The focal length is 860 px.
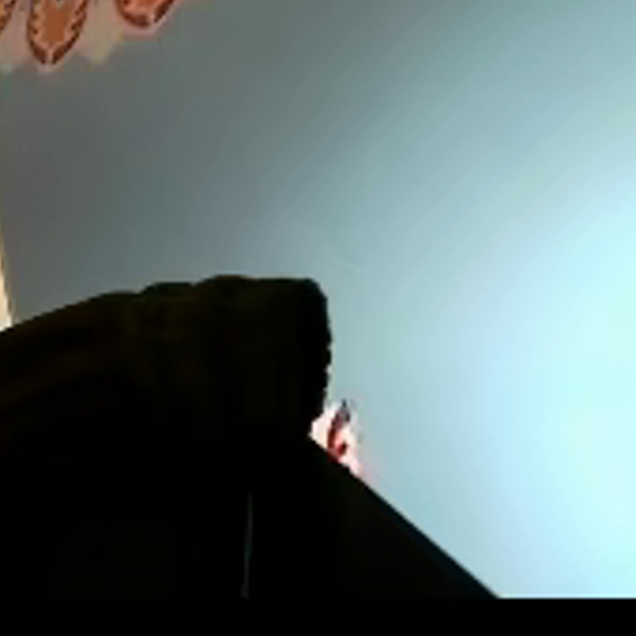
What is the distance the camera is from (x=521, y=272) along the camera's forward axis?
28.6cm

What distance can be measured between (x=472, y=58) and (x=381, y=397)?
0.122 metres

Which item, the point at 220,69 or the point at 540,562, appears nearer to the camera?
the point at 540,562

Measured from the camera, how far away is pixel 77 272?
16.17 inches

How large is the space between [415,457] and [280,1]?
195 millimetres

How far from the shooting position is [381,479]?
12.04 inches

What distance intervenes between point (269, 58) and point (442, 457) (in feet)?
0.586

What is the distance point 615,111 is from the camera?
27.6 centimetres

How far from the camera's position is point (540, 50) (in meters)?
0.292

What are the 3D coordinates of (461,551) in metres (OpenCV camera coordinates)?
(0.046, 0.076, 0.286)

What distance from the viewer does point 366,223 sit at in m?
0.322

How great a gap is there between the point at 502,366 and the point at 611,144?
0.076 m

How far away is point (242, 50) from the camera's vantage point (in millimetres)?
367

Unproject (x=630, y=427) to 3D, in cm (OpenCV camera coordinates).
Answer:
(9.2, 3.2, 26.2)

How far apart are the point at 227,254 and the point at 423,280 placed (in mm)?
92

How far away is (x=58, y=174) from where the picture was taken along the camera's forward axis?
0.427 m

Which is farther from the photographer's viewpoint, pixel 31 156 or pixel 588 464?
pixel 31 156

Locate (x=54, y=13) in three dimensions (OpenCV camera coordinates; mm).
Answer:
(-138, -160, 445)

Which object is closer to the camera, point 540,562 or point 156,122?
point 540,562

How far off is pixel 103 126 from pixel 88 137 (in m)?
0.011

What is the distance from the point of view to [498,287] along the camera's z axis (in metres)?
0.290
